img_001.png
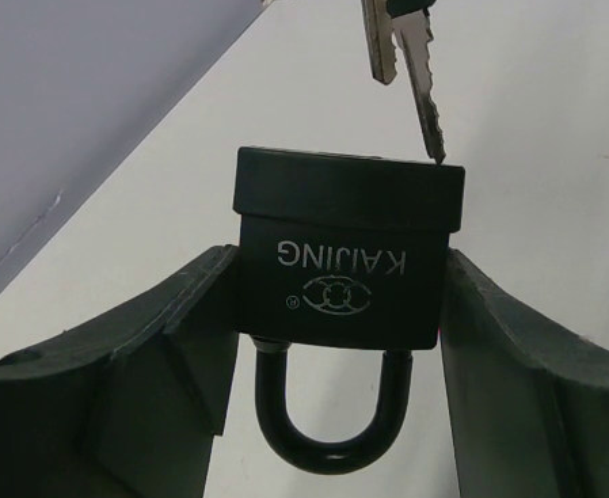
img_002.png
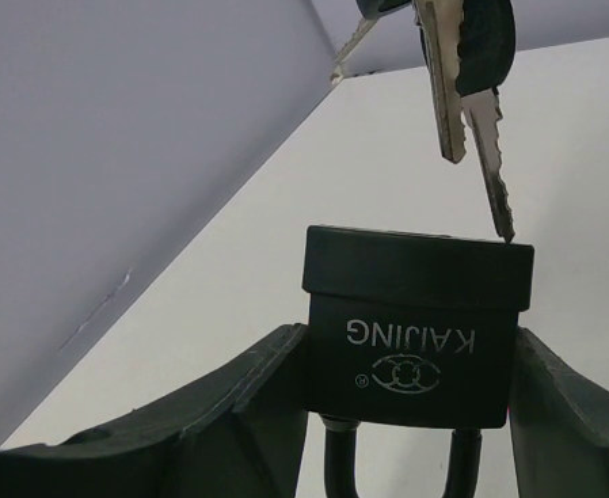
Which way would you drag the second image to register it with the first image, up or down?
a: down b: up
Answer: b
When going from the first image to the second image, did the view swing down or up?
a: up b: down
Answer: a
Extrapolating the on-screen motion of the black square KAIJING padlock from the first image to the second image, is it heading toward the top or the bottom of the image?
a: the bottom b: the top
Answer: a
